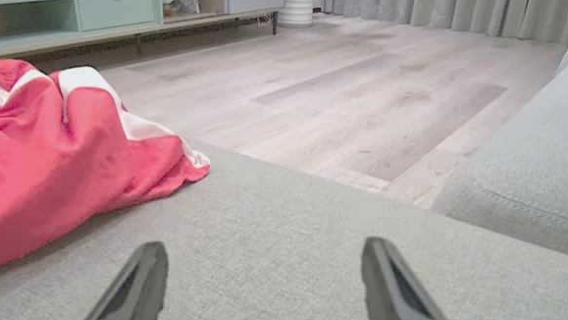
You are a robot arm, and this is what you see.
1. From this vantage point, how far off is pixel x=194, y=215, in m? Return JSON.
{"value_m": 0.34}
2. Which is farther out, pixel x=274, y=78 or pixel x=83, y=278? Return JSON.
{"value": "pixel x=274, y=78"}
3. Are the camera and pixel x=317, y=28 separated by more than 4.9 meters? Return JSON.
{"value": false}
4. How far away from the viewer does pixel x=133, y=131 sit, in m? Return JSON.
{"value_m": 0.41}
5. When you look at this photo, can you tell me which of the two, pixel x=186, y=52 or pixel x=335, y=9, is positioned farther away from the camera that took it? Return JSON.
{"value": "pixel x=335, y=9"}
